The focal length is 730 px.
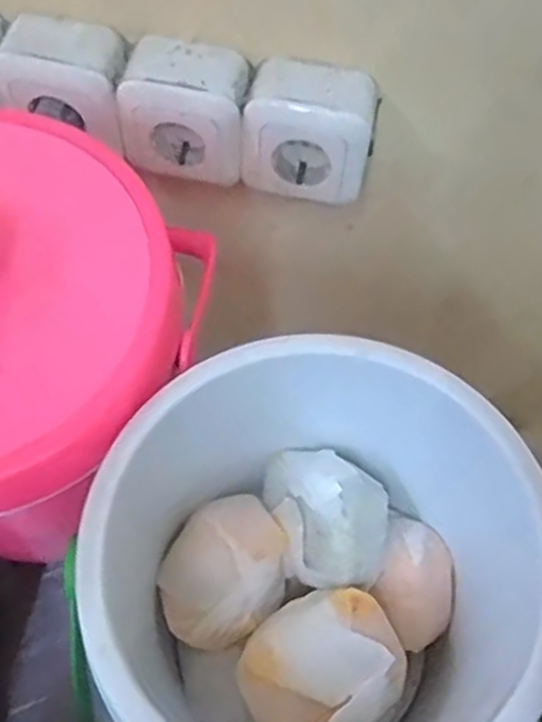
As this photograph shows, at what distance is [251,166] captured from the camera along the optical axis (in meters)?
0.494

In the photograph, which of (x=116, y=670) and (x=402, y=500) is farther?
(x=402, y=500)

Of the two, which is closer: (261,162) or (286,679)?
(286,679)

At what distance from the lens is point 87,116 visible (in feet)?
1.584

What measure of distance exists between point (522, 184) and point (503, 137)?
0.044 metres

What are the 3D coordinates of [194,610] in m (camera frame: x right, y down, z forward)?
(-0.045, 0.144, 0.419)

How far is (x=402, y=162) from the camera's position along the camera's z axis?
1.737 feet

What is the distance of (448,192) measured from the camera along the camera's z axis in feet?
1.793

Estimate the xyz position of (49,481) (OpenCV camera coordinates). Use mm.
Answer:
(-111, 61, 366)

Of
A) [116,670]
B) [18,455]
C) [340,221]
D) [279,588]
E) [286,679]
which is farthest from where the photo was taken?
[340,221]

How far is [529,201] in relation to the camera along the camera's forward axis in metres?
0.545

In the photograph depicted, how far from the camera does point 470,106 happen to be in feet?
1.596

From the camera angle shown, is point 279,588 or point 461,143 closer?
point 279,588

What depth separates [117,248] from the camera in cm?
35.9

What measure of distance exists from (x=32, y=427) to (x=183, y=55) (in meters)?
0.265

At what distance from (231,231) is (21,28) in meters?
0.218

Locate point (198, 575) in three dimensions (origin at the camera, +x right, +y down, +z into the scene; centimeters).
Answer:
(-4.2, 12.4, 41.8)

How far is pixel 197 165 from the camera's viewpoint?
50.2cm

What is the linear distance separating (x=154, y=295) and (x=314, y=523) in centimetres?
16.1

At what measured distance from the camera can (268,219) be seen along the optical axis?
60.1cm

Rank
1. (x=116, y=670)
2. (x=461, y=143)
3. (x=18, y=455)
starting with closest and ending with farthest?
(x=116, y=670), (x=18, y=455), (x=461, y=143)

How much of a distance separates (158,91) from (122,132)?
0.047m

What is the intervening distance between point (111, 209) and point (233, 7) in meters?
0.176
